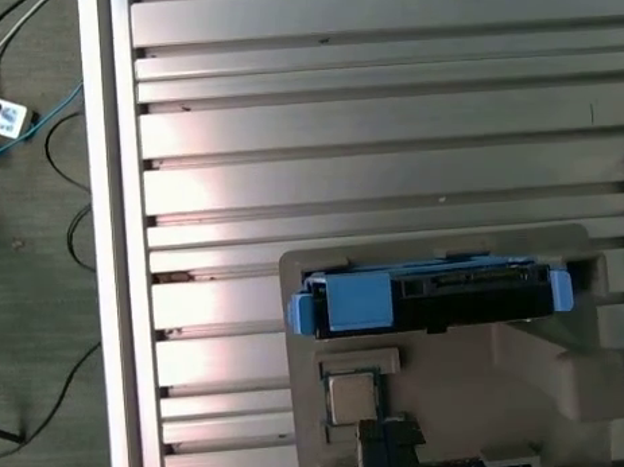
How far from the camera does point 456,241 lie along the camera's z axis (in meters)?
0.369

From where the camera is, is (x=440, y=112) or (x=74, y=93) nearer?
(x=440, y=112)

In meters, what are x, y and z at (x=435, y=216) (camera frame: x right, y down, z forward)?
(0.088, -0.012, 0.374)

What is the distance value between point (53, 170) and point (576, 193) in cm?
117.1

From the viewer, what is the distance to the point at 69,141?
4.096 ft

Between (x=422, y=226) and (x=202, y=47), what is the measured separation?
0.202 metres

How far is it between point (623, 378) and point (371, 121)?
232mm

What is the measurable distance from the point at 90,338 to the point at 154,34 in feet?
3.269

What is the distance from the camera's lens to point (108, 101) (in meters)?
0.389

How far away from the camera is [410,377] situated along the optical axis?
1.191 feet

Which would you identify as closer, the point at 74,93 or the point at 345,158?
the point at 345,158

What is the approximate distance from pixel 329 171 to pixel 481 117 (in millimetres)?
115

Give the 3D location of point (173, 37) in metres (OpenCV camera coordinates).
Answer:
(-0.098, -0.140, 0.388)

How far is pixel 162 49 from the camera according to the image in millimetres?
390

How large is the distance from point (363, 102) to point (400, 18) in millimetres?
68

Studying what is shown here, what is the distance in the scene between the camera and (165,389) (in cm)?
38.5

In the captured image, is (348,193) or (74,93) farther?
(74,93)

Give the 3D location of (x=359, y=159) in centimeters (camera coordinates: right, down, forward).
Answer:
(3.4, -5.2, 37.8)

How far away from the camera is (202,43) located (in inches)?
15.28

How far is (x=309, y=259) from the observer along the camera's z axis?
37.0 centimetres

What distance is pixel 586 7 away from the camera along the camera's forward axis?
37.4cm
